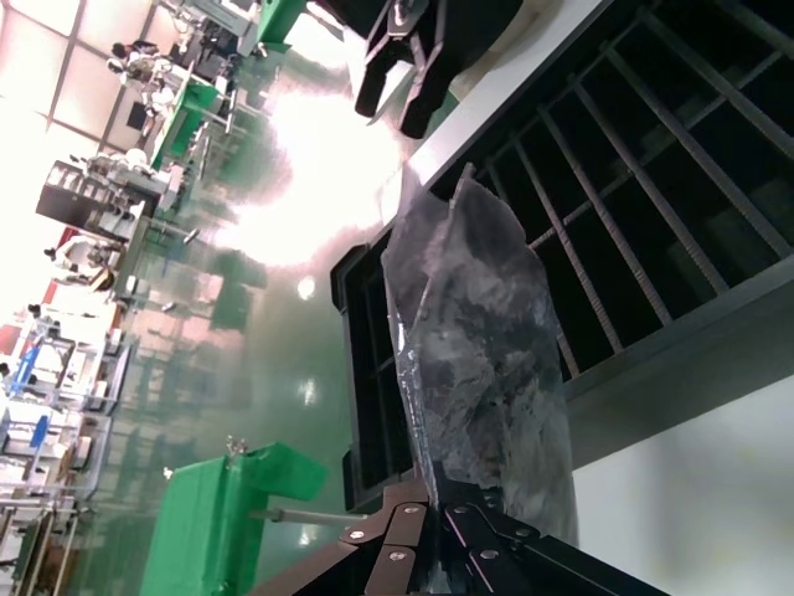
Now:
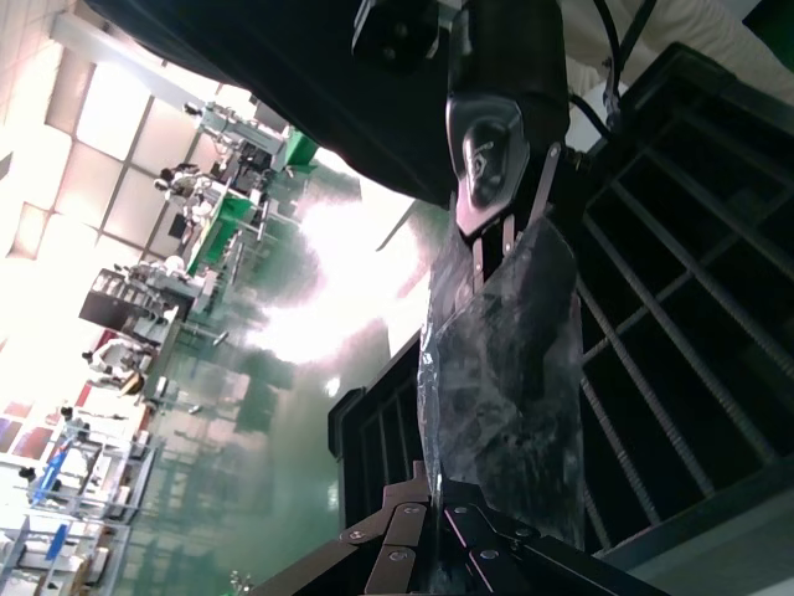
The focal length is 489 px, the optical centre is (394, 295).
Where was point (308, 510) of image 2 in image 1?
[286, 404]
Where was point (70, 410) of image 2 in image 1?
[37, 307]
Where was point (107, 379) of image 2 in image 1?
[73, 277]
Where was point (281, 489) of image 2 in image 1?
[260, 380]
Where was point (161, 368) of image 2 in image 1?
[130, 267]
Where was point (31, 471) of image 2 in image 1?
[4, 366]
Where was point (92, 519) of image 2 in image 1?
[72, 411]
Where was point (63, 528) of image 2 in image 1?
[45, 419]
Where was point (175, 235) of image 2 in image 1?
[134, 126]
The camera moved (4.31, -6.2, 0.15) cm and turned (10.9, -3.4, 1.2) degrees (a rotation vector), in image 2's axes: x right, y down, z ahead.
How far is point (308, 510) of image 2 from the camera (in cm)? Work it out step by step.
Match in image 1: (286, 404)
Lens distortion: small
Corrected for the turn = (286, 404) rotated by (-10.9, 3.4, -1.2) degrees = (314, 507)
Disparity in x = 314 - 308 = 6 px, too small to triangulate
Depth ~ 267.8 cm
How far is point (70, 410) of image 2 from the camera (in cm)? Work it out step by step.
Match in image 1: (37, 307)
Lens distortion: small
Corrected for the turn = (37, 307) rotated by (-10.9, 3.4, -1.2) degrees = (73, 406)
Disparity in y = 406 - 410 = -4 px, too small to triangulate
Depth ~ 676.5 cm
